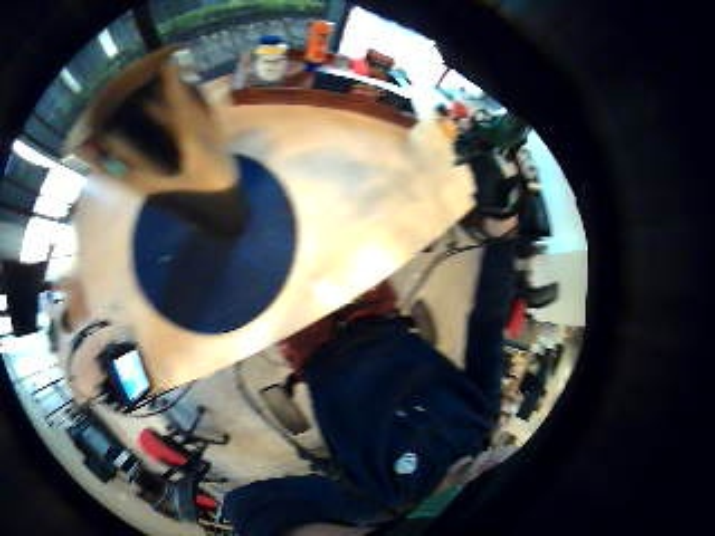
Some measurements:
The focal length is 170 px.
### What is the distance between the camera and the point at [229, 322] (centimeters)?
Close to 32.5 cm.

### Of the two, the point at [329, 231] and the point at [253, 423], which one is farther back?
The point at [253, 423] lies farther out.

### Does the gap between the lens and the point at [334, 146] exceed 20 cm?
yes

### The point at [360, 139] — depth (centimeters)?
The point at [360, 139] sits about 34.6 cm away.

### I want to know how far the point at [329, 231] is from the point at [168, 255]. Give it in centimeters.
Approximately 34.7 cm.

